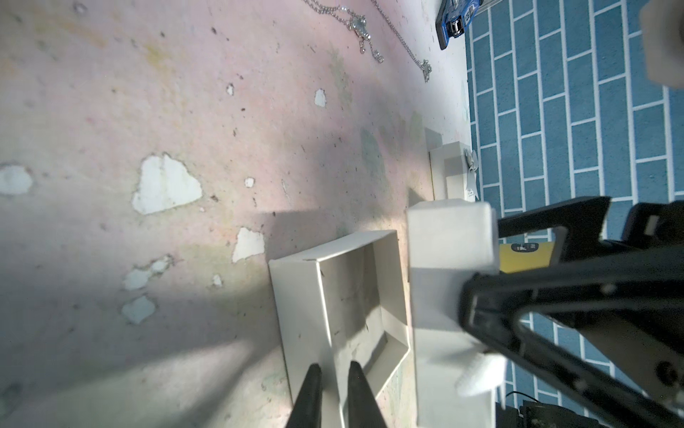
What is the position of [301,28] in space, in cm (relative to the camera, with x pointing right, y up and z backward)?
(-1.8, 10.2, -13.0)

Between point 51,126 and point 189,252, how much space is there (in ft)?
0.144

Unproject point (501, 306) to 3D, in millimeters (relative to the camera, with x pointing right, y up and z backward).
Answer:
(50, -22, -72)

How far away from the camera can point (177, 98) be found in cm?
8.1

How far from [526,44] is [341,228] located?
681mm

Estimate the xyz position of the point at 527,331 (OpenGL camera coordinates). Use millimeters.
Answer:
(57, -28, -70)

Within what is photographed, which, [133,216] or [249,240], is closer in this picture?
[133,216]

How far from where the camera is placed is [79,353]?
0.061 meters

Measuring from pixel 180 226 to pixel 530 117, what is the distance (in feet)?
2.305

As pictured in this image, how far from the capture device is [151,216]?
7.4 cm

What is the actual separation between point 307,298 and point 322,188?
6.3 centimetres

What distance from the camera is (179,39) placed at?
8.3 cm

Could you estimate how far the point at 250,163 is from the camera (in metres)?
0.102

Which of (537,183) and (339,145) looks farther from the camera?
(537,183)

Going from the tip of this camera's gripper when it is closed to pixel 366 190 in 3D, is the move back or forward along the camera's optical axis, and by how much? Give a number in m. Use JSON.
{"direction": "forward", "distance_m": 0.080}

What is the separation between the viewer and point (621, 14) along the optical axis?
1.464 ft

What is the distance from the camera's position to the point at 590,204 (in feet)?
0.385

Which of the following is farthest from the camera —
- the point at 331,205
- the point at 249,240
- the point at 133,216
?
the point at 331,205

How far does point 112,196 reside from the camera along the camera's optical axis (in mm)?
67

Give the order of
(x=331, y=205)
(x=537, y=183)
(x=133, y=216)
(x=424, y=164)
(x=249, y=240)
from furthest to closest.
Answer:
(x=537, y=183)
(x=424, y=164)
(x=331, y=205)
(x=249, y=240)
(x=133, y=216)

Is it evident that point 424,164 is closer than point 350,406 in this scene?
No

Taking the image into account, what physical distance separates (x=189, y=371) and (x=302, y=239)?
2.61 inches

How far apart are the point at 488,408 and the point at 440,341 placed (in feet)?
0.084

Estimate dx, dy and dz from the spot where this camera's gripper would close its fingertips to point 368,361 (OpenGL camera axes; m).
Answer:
(0.020, -0.023, -0.047)

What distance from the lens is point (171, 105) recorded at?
0.080 m

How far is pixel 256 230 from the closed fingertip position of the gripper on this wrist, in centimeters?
6.0

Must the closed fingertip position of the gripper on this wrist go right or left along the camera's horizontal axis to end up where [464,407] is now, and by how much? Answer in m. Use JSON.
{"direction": "right", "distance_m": 0.045}
